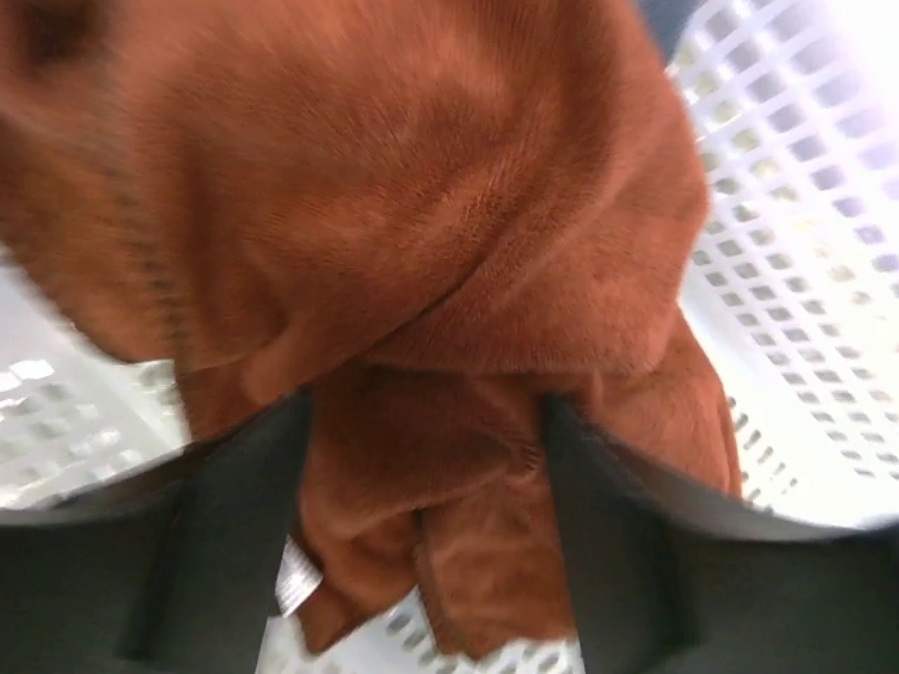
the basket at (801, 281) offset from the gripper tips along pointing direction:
5.1 centimetres.
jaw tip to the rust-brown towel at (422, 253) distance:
5.4 centimetres.
